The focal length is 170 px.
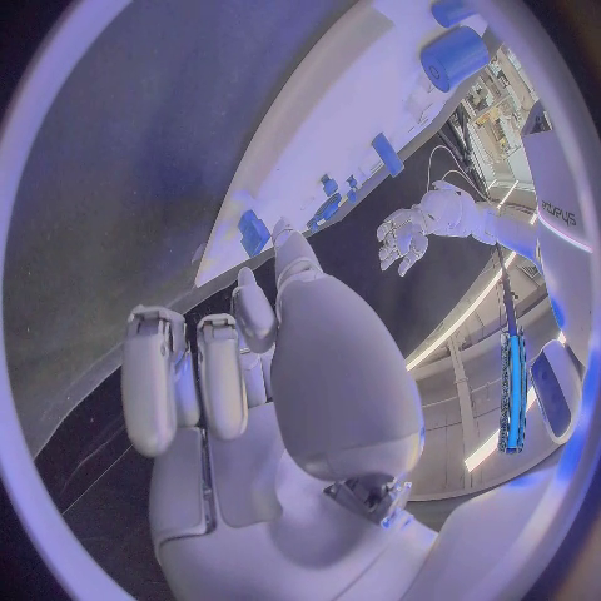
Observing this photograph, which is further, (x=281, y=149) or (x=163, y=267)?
(x=163, y=267)

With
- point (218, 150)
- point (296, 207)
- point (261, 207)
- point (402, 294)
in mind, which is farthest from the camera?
point (402, 294)

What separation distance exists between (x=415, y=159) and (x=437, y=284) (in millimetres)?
805

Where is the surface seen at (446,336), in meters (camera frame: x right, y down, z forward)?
(2.067, 0.397, 1.740)

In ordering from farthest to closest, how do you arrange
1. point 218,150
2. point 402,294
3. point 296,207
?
1. point 402,294
2. point 296,207
3. point 218,150

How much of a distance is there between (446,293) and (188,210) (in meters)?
1.59

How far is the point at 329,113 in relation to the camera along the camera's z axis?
0.06 meters

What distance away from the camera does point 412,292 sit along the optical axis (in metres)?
1.08

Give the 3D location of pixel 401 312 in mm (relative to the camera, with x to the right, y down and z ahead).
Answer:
(801, 75, 1127)

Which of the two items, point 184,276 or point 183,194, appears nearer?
point 183,194

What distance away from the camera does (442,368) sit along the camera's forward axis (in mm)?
1988

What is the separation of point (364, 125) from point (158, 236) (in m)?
0.15

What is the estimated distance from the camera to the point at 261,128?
6.7cm

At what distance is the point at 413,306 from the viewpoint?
110.2 cm

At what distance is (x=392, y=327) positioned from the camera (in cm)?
116.1

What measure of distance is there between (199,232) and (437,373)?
3161 millimetres

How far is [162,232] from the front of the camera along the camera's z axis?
0.07 m

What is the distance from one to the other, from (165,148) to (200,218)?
0.05 meters

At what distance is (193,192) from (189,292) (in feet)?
0.40

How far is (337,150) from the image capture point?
0.348 feet

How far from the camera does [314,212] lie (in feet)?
0.93

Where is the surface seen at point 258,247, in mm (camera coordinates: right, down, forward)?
(-28, -32, 125)

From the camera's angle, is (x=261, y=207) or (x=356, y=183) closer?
(x=261, y=207)
